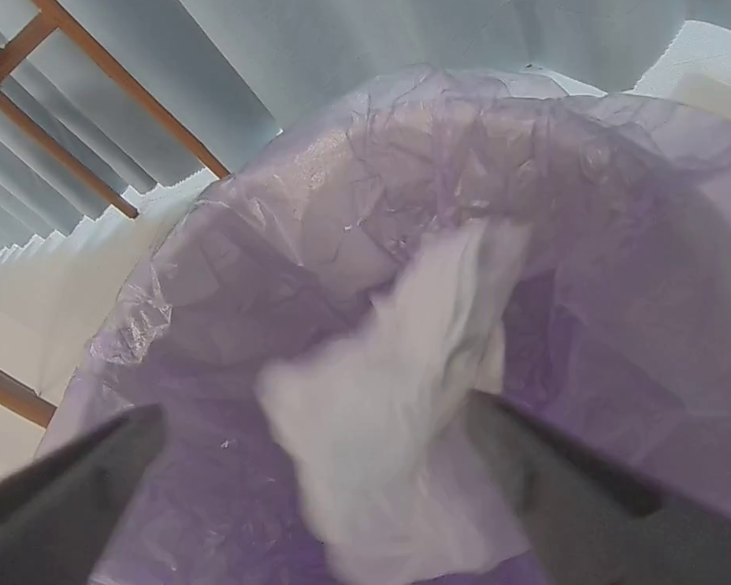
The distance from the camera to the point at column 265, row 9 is 0.36 metres.
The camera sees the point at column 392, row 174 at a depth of 0.13 metres.
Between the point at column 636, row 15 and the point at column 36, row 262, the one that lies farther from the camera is the point at column 36, row 262.
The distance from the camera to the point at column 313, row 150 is 0.14 metres.
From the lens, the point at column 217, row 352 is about 0.18 metres away.
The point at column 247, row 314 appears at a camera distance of 0.18 metres.
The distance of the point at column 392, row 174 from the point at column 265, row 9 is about 0.37 metres.
